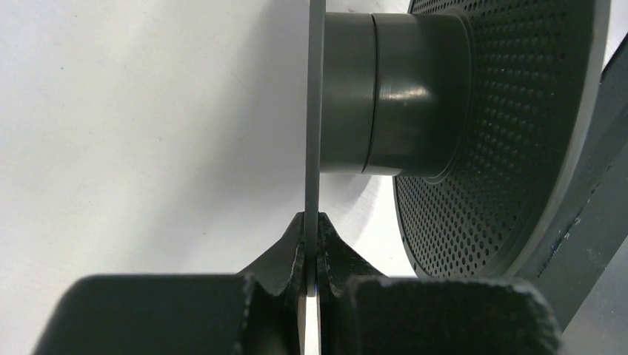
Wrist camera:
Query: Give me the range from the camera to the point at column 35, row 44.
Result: Depth: 9.1 in.
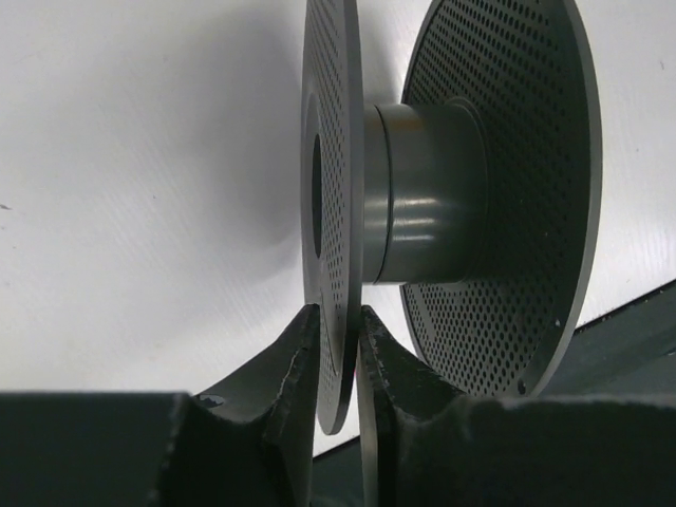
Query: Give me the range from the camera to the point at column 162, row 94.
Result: Depth: 11.3 in.
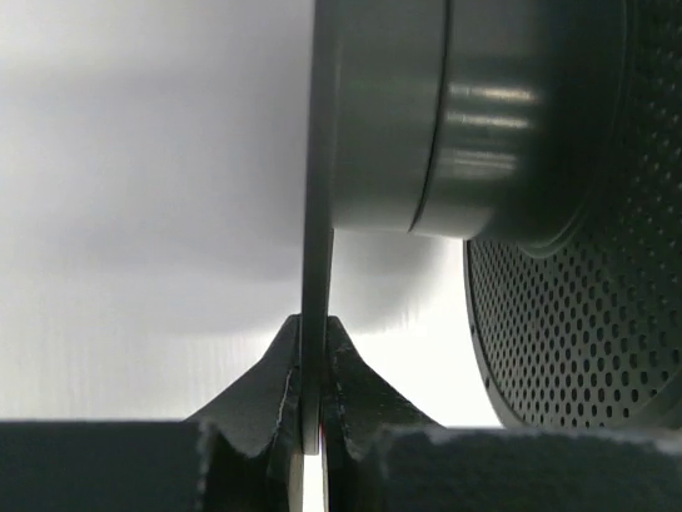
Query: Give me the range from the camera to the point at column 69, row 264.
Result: Depth: 9.3 in.
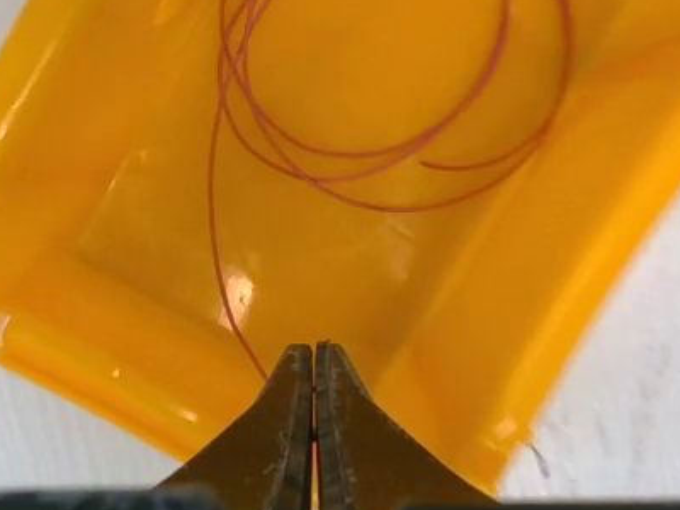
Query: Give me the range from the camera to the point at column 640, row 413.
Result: Depth: 8.9 in.
